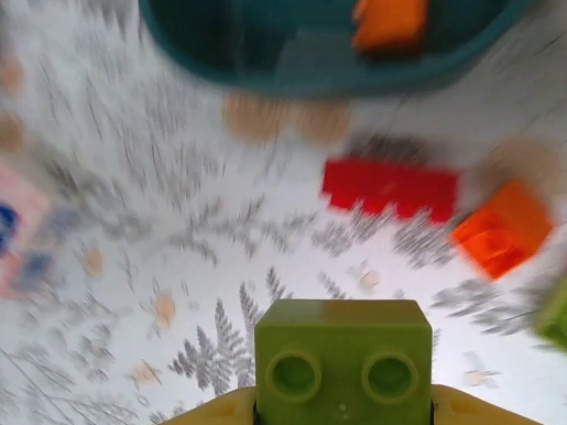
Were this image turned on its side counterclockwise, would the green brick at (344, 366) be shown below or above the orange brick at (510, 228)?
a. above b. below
b
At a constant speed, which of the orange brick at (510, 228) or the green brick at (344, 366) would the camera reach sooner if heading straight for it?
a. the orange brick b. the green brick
b
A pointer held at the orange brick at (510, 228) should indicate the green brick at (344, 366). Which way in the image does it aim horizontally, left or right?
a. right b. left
b
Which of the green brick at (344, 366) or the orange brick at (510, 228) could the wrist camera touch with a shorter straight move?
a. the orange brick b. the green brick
b
